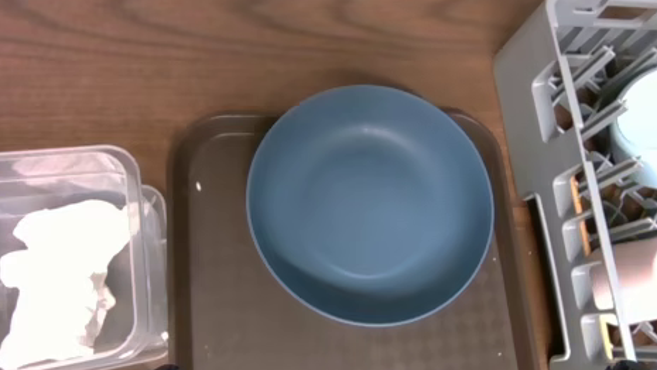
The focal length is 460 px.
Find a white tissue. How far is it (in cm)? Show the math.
Pixel: (74, 236)
Endpoints: (56, 358), (67, 206)
Size in pixels = sqrt((67 - 56)^2 + (358 - 206)^2) = 152 px
Actual size ≈ 10.6 cm
Distance from the camera = focal length * actual size / size in pixels = 460 * 10.6 / 152 = 32.1 cm
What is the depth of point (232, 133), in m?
0.404
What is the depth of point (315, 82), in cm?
43.7
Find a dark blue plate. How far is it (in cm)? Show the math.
Pixel: (369, 198)
Endpoints: (247, 206), (492, 206)
Size in pixels = 492 - 247 = 245 px
Actual size ≈ 20.0 cm
Distance from the camera = focal length * actual size / size in pixels = 460 * 20.0 / 245 = 37.6 cm
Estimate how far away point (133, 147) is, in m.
0.385
